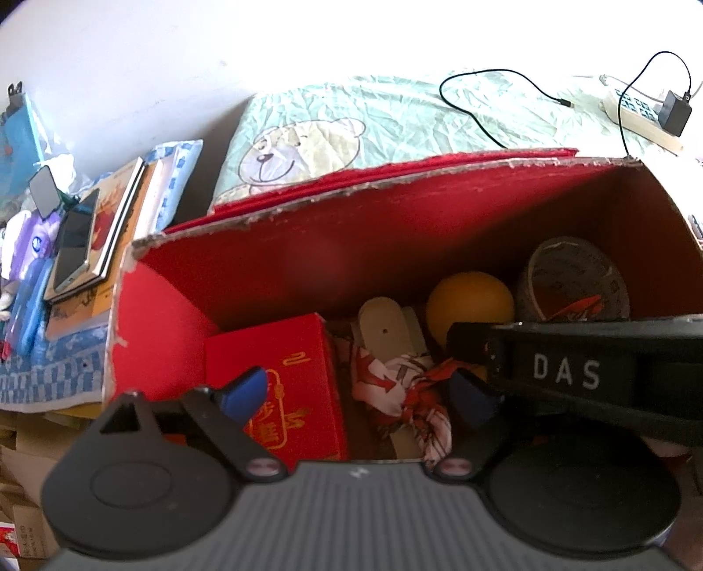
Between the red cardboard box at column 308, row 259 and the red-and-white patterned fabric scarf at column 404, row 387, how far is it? It's about 3.6 inches.
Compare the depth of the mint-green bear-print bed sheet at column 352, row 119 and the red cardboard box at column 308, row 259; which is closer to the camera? The red cardboard box, it seems.
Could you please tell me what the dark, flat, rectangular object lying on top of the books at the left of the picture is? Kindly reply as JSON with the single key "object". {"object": "smartphone"}
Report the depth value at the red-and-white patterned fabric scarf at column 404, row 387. Roughly 7.2 inches from the viewpoint.
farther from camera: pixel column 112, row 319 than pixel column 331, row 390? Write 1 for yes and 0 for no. 0
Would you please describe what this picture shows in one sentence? A black gripper reaches over an open red box holding a smaller red box, a round orange item, a roll of tape and some patterned cloth, with a bear-print sheet and a stack of books behind it.
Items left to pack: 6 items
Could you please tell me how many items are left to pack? 6 items left
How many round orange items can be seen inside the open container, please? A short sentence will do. There is one round orange item.
